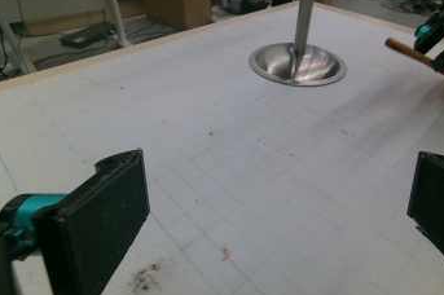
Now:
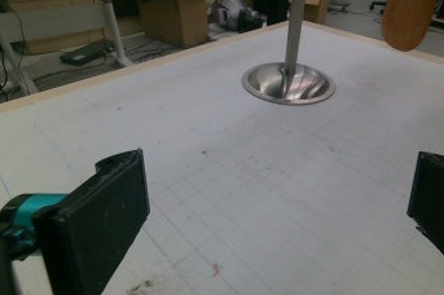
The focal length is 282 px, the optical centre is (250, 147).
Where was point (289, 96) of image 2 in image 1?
[298, 77]
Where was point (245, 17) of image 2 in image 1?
[249, 0]
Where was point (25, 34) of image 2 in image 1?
[24, 14]
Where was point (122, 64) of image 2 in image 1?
[123, 46]
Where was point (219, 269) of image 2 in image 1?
[228, 254]
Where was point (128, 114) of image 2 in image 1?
[132, 94]
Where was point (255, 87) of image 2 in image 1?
[263, 67]
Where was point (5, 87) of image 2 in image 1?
[6, 69]
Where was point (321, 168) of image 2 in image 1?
[333, 152]
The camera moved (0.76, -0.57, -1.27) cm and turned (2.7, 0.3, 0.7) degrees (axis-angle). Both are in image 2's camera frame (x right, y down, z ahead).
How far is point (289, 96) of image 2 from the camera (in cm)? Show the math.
Match in image 1: (298, 77)
Lens distortion: small
Without the rotation = (298, 77) rotated by (-2.7, -0.3, -0.7) degrees = (295, 90)
Shift in x = 295 - 289 = 6 px, too small to triangulate
Depth by eye ~ 41.2 cm
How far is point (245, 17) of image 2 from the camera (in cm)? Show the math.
Match in image 1: (249, 0)
Lens distortion: small
Without the rotation = (249, 0) rotated by (-2.7, -0.3, -0.7) degrees = (246, 17)
Shift in x = 246 - 245 = 1 px, too small to triangulate
Depth by eye ~ 244.7 cm
